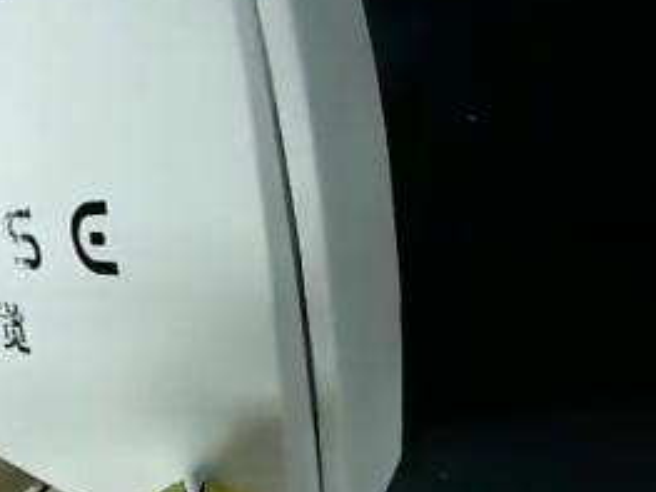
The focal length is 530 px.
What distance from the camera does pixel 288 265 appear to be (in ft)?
0.26

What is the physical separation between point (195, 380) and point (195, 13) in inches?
2.43

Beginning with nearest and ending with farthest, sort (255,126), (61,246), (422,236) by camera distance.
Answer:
(255,126) → (61,246) → (422,236)

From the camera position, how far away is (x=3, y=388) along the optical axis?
0.401 ft

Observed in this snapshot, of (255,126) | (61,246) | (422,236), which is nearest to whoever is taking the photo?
(255,126)

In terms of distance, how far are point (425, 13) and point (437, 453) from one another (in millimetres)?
104

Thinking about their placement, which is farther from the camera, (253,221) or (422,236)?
(422,236)

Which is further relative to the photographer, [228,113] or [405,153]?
[405,153]

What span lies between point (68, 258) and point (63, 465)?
6.6 centimetres

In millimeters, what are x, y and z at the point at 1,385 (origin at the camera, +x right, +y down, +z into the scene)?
(-91, 39, 123)

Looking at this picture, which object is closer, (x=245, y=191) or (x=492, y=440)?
(x=245, y=191)

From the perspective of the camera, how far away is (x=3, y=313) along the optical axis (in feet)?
0.36

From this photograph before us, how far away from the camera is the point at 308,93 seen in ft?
0.24

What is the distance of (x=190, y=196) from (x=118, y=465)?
7.2 cm

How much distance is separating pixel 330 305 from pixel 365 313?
1.4 cm

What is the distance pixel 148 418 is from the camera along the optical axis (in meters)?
0.10

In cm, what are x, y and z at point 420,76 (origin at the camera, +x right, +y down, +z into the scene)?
(2.0, -3.4, 10.2)

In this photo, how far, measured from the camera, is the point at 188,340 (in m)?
0.09

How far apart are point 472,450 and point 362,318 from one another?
2.31 inches

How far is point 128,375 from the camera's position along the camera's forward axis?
0.10 metres

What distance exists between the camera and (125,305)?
0.298ft

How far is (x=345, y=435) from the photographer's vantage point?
9.1cm

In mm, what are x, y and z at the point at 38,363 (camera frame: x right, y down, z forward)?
(-69, 28, 110)
